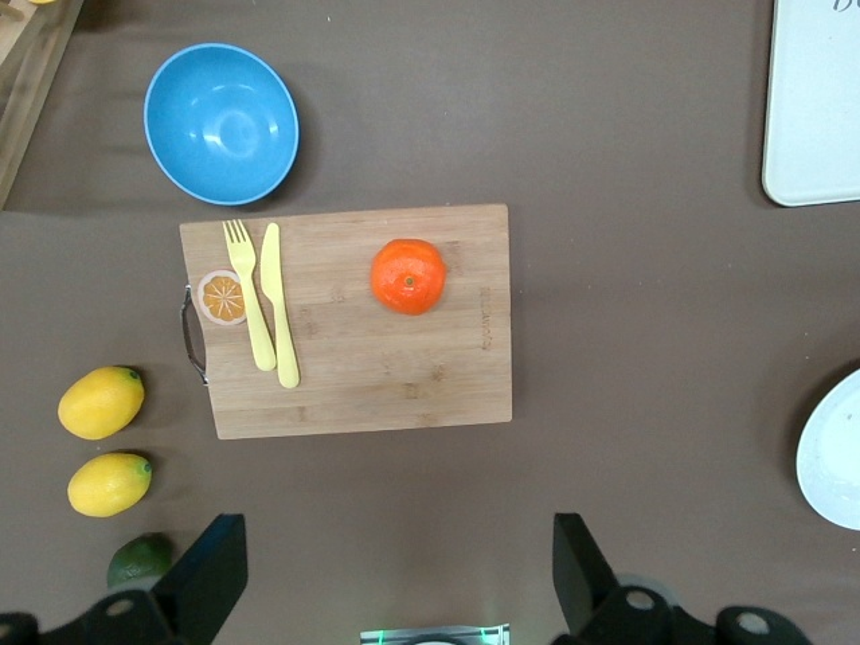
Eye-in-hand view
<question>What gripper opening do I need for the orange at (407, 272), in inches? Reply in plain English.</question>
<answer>The physical width of the orange at (407, 272) comes out to 2.7 inches.</answer>
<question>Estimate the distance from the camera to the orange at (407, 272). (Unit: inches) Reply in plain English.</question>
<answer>The image puts the orange at (407, 272) at a depth of 18.7 inches.</answer>
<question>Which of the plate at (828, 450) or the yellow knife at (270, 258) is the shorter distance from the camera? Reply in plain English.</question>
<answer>Between the plate at (828, 450) and the yellow knife at (270, 258), the one that comes first in depth is the yellow knife.</answer>
